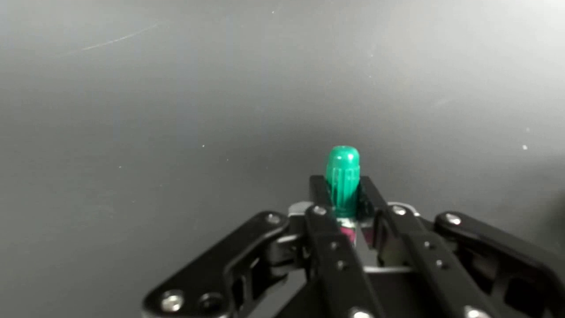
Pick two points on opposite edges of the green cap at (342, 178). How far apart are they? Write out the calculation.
Actual size ≈ 3.6 cm
Endpoints: (342, 145), (342, 217)
Size in pixels = 217 − 145 = 72 px
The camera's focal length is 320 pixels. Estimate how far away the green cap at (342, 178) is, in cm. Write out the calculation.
Distance from the camera = focal length × actual size ÷ size in pixels = 320 × 3.6 ÷ 72 = 16.0 cm
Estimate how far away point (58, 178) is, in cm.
26.4
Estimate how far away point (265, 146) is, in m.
0.25
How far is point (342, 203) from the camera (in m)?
0.16
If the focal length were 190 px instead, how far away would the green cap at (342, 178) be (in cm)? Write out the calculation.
Distance from the camera = focal length × actual size ÷ size in pixels = 190 × 3.6 ÷ 72 = 9.5 cm
